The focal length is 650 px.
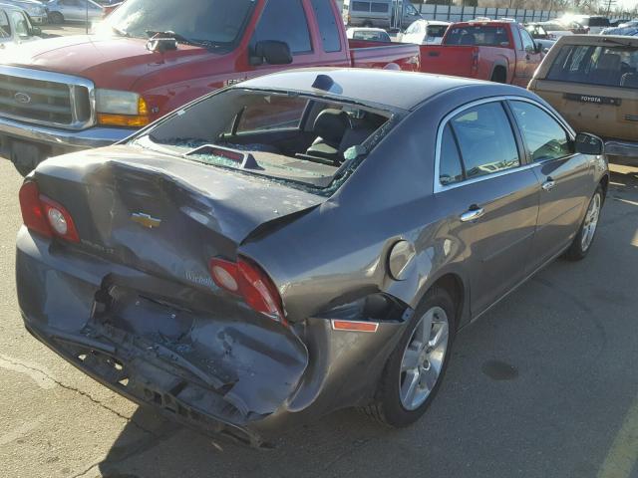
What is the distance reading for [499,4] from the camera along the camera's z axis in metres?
68.2

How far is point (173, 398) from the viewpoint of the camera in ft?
8.23

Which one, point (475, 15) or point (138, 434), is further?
point (475, 15)

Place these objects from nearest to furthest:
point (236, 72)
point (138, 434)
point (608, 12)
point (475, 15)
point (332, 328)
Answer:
point (332, 328), point (138, 434), point (236, 72), point (475, 15), point (608, 12)

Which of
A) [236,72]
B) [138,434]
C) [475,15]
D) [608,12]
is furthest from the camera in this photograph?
[608,12]

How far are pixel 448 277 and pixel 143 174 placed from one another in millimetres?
1580

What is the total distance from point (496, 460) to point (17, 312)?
2972 mm

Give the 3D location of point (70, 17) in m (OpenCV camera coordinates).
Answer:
(-12.42, -11.08, 32.25)

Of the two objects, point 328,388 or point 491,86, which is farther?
point 491,86

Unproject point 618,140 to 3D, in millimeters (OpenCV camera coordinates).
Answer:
(3820, -1252, 8234)

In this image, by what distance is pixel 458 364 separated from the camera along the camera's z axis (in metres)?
3.86

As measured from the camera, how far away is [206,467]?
284 cm

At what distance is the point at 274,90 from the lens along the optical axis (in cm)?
372

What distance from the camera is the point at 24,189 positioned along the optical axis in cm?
310

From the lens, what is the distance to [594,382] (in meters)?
3.74

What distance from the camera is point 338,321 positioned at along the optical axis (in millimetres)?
2525

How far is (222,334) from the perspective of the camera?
258 centimetres

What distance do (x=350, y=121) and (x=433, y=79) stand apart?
1.78ft

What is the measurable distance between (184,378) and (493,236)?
196 cm

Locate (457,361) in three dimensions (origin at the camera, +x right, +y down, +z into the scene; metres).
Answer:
(0.83, 0.74, 3.89)

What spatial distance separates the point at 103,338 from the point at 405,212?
144 cm

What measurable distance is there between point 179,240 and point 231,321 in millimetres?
390

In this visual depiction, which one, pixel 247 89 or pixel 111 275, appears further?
pixel 247 89
